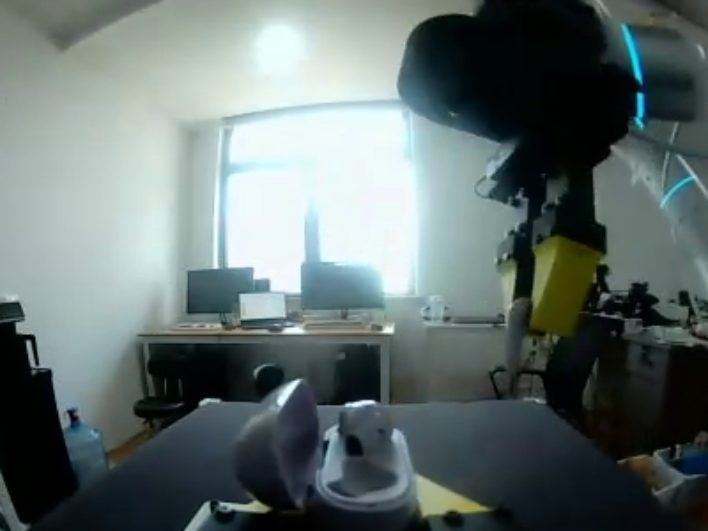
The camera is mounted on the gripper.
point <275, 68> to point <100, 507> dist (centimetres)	276
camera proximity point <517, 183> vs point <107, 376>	point <517, 183>
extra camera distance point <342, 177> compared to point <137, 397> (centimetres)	89
